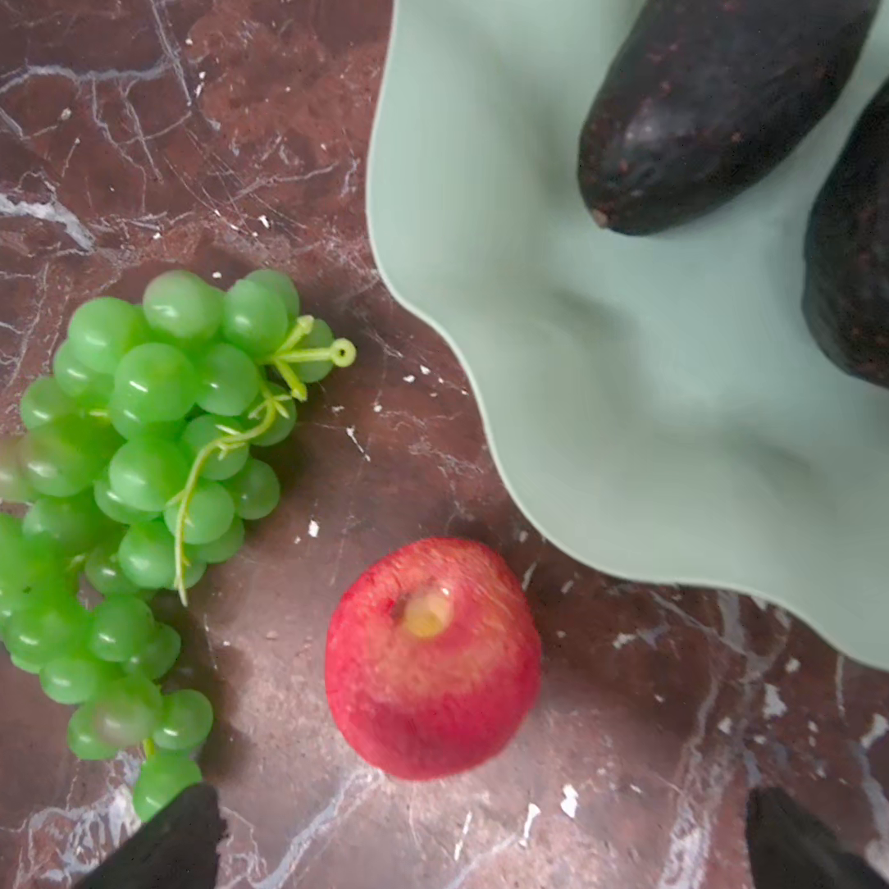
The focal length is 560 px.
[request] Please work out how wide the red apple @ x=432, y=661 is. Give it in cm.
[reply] It measures about 5.4 centimeters.
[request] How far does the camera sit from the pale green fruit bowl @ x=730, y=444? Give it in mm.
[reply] 162 millimeters.
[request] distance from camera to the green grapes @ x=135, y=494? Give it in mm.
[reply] Approximately 143 millimeters.
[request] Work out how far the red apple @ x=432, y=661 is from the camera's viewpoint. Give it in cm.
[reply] Maybe 13.2 centimeters.
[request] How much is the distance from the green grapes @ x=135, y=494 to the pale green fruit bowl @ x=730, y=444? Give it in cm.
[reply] About 16.3 centimeters apart.
